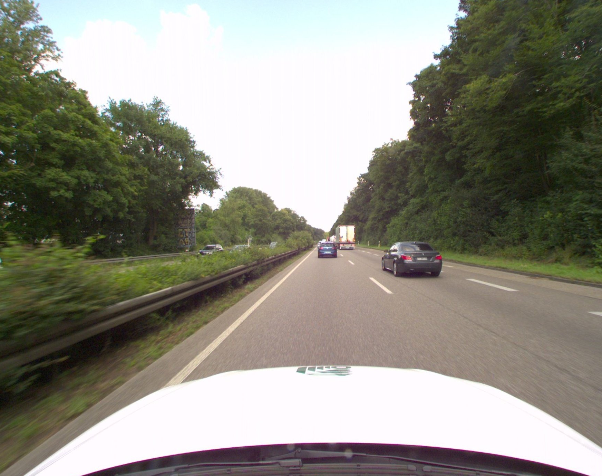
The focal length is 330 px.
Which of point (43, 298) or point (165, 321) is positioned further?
point (165, 321)

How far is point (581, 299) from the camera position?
25.4ft

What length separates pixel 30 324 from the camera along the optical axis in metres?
3.10

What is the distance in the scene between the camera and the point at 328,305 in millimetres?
7701

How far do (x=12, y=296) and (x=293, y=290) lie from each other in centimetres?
768

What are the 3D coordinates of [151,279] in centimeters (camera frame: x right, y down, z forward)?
(-266, 74, 616)

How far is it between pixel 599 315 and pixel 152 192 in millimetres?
37148

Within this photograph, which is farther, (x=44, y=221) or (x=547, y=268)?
(x=44, y=221)

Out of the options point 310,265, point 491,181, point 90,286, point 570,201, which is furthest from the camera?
point 491,181

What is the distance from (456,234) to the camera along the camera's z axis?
92.0 feet

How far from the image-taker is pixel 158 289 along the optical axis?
220 inches

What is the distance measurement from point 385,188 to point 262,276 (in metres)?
57.5

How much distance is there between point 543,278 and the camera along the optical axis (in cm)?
1226

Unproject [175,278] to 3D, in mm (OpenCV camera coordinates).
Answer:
(-2372, 761, 6555)

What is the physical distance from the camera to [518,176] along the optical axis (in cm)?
2263

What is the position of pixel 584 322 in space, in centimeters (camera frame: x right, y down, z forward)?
(500, 147, 560)

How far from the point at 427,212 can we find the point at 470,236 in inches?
640

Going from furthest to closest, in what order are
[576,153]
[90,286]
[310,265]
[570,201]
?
1. [310,265]
2. [570,201]
3. [576,153]
4. [90,286]

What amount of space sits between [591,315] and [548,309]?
0.75 metres

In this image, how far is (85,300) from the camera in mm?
3954

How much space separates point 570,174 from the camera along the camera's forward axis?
1561cm

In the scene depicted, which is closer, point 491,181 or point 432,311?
point 432,311

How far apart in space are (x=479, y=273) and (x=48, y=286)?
14.9 m
